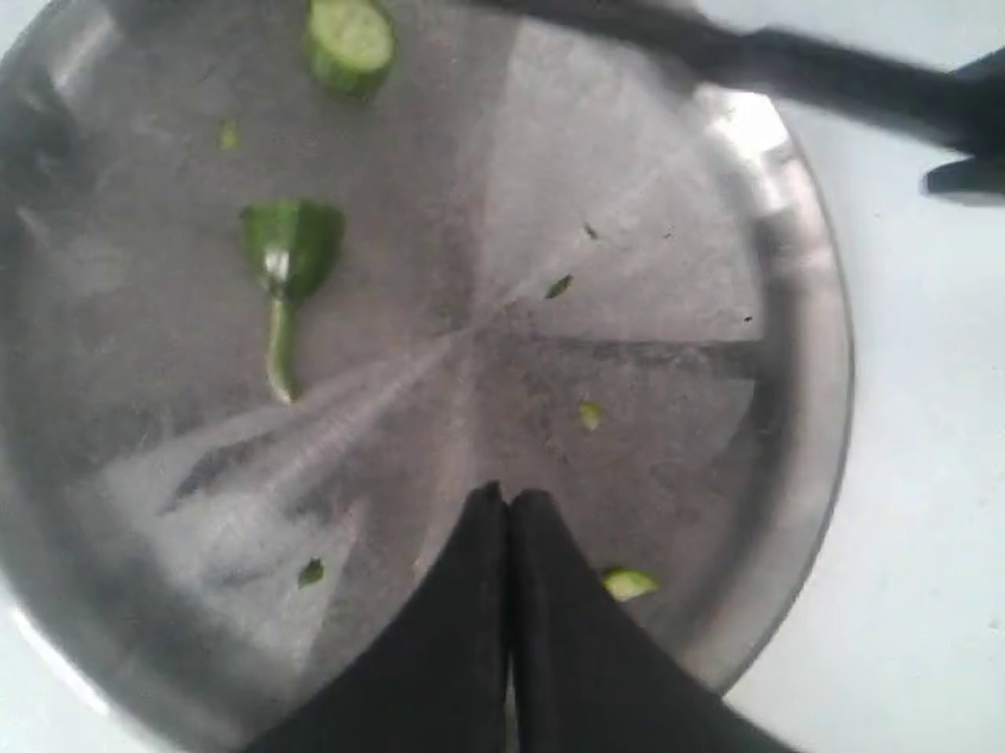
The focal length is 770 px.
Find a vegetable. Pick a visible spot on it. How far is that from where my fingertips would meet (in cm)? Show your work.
Where the fingertips would meet: pixel (510, 547), depth ≈ 12.0 cm
Vegetable: pixel (350, 32), depth ≈ 21.3 cm
Ahead = object depth - fingertip depth = 21.3 - 12.0 = 9.3 cm
Right of the fingertips ≈ -4.3 cm
Down from the fingertips ≈ -11.7 cm
Total distance = sqrt(ahead^2 + right^2 + down^2) = sqrt(9.3^2 + (-4.3)^2 + (-11.7)^2) = 15.6 cm
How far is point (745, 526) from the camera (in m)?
0.254
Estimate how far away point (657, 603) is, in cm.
23.9
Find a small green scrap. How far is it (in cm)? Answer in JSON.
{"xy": [311, 573], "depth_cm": 20.3}
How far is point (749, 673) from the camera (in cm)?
24.7
